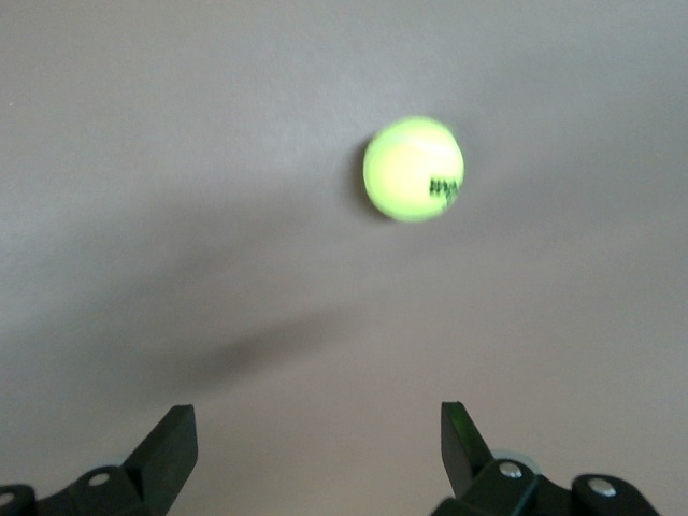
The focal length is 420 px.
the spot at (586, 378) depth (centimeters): 39
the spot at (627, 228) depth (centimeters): 36
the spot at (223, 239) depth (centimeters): 30
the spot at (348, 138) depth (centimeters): 30
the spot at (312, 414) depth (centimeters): 34
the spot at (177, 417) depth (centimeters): 14
